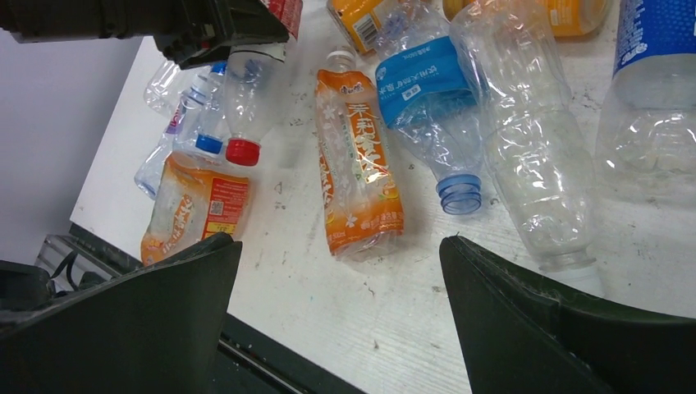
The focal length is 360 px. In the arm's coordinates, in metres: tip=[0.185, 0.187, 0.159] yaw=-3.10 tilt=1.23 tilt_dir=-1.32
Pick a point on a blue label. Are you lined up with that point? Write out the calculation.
Blue label: pixel (656, 33)
Going straight down, the gripper lands at: (445, 271)
Gap right in the image ≈ 0.147 m
Gap up in the image ≈ 0.122 m
Image right, in the arm's axes = (cos(yaw), sin(yaw)) = (cos(-3.10), sin(-3.10)) = (-0.999, -0.042)
Image up, in the arm's axes = (-sin(yaw), cos(yaw)) = (0.042, -0.999)
Move = gap right × image right + gap up × image up = 0.147 × (-0.999, -0.042) + 0.122 × (0.042, -0.999) = (-0.142, -0.128) m
New position = tip + move = (0.185, 0.187) + (-0.142, -0.128) = (0.043, 0.059) m
Length of the move = √((-0.142)² + (-0.128)²) = 0.191 m
Lined up (within 0.02 m)? 0.191 ≥ 0.02, so no
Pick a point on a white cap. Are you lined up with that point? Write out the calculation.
White cap: pixel (581, 278)
Going straight down, the gripper lands at: (445, 271)
Gap right in the image ≈ 0.090 m
Gap up in the image ≈ -0.011 m
Image right, in the arm's axes = (cos(yaw), sin(yaw)) = (cos(-3.10), sin(-3.10)) = (-0.999, -0.042)
Image up, in the arm's axes = (-sin(yaw), cos(yaw)) = (0.042, -0.999)
Move = gap right × image right + gap up × image up = 0.090 × (-0.999, -0.042) + (-0.011) × (0.042, -0.999) = (-0.090, 0.007) m
New position = tip + move = (0.185, 0.187) + (-0.090, 0.007) = (0.095, 0.194) m
Length of the move = √((-0.090)² + 0.007²) = 0.090 m
Lined up (within 0.02 m)? 0.090 ≥ 0.02, so no
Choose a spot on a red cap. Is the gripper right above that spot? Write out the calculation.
Red cap: pixel (242, 151)
Going straight down, the gripper lands at: (445, 271)
Gap right in the image ≈ -0.166 m
Gap up in the image ≈ 0.116 m
Image right, in the arm's axes = (cos(yaw), sin(yaw)) = (cos(-3.10), sin(-3.10)) = (-0.999, -0.042)
Image up, in the arm's axes = (-sin(yaw), cos(yaw)) = (0.042, -0.999)
Move = gap right × image right + gap up × image up = -0.166 × (-0.999, -0.042) + 0.116 × (0.042, -0.999) = (0.171, -0.109) m
New position = tip + move = (0.185, 0.187) + (0.171, -0.109) = (0.356, 0.078) m
Length of the move = √(0.171² + (-0.109)²) = 0.203 m
Lined up (within 0.02 m)? 0.203 ≥ 0.02, so no
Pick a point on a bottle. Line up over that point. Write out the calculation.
Bottle: pixel (538, 155)
Going straight down, the gripper lands at: (445, 271)
Gap right in the image ≈ 0.078 m
Gap up in the image ≈ 0.063 m
Image right, in the arm's axes = (cos(yaw), sin(yaw)) = (cos(-3.10), sin(-3.10)) = (-0.999, -0.042)
Image up, in the arm's axes = (-sin(yaw), cos(yaw)) = (0.042, -0.999)
Move = gap right × image right + gap up × image up = 0.078 × (-0.999, -0.042) + 0.063 × (0.042, -0.999) = (-0.075, -0.066) m
New position = tip + move = (0.185, 0.187) + (-0.075, -0.066) = (0.110, 0.121) m
Length of the move = √((-0.075)² + (-0.066)²) = 0.100 m
Lined up before moving (within 0.02 m)? 0.100 ≥ 0.02, so no
